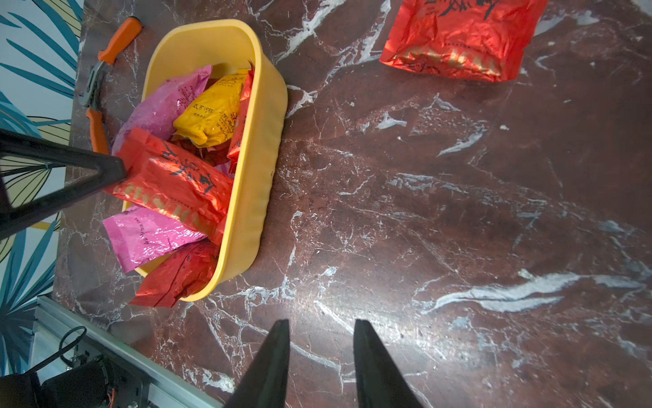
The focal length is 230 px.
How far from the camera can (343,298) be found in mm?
217

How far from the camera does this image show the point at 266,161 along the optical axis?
0.23m

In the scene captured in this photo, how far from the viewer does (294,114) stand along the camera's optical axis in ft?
0.82

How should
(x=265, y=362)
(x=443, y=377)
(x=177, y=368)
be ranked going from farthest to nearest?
1. (x=177, y=368)
2. (x=443, y=377)
3. (x=265, y=362)

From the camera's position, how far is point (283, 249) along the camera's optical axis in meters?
0.25

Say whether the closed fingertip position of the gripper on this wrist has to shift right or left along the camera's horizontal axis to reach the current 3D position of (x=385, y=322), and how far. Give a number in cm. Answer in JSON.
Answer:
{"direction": "right", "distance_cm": 5.7}

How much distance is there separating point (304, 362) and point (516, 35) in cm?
30.1

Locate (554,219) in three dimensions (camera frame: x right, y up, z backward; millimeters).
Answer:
(162, -12, -158)

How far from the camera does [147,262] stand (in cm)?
24.4

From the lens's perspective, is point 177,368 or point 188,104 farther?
point 177,368

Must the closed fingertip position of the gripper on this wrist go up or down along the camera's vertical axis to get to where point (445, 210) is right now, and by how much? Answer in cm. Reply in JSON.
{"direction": "up", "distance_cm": 4.3}

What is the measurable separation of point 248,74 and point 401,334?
252 millimetres

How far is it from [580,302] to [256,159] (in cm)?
25.8

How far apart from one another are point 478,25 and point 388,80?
0.235 feet

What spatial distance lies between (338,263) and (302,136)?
129mm

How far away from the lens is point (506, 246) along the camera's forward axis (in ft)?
0.55

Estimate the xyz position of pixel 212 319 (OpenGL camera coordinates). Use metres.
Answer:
(-0.134, -0.137, -0.286)

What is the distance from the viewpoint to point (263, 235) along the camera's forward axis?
0.854 feet

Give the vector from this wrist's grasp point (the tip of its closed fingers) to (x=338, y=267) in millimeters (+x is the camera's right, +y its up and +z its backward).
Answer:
(17, -9, -126)

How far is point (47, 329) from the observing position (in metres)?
0.47

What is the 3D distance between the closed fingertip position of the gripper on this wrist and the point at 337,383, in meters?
0.16

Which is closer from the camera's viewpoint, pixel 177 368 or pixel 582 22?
pixel 582 22

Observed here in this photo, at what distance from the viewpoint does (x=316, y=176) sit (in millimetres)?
236

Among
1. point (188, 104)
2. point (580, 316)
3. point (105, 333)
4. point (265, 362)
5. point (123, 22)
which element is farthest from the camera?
point (123, 22)

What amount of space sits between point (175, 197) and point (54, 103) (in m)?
0.59

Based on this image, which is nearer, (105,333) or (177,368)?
(177,368)

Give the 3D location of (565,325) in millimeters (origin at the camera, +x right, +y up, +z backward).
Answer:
(164, -78, -153)
